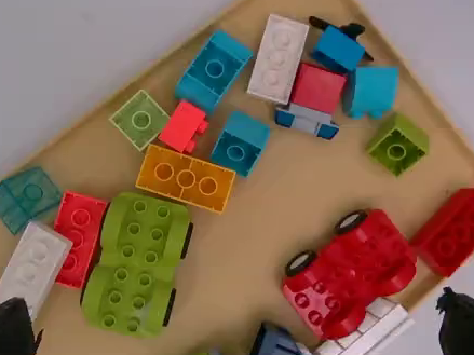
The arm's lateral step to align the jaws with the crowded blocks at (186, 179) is 4 cm to the left.
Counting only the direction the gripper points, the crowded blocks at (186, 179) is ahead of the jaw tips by 19 cm.
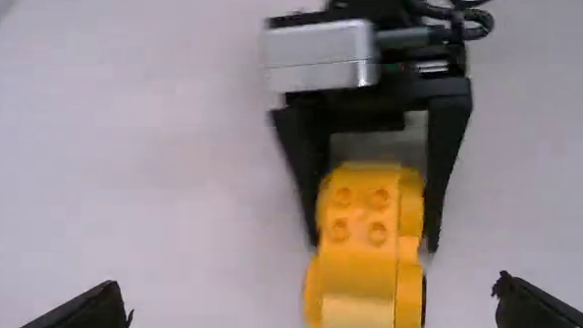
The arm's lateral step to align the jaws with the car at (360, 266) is 2 cm to the right.
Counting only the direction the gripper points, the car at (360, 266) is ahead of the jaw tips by 7 cm.
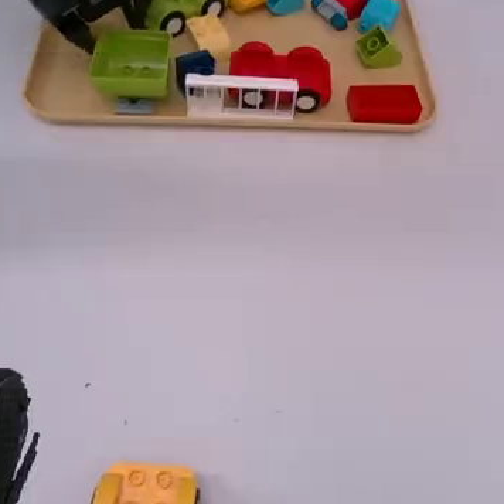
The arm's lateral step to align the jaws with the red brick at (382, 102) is 8 cm to the right.
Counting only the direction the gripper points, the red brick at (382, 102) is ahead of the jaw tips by 43 cm.
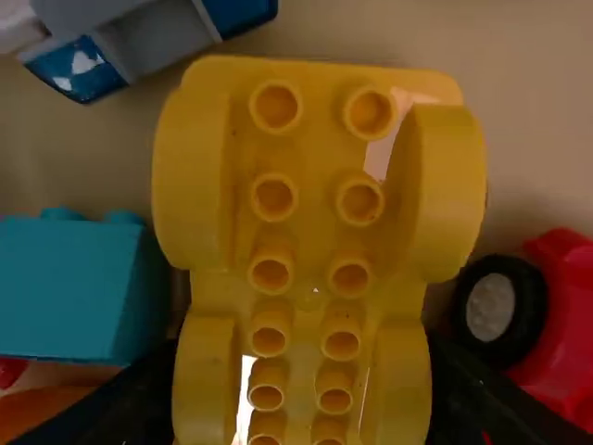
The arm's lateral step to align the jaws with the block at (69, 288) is 5 cm to the left.
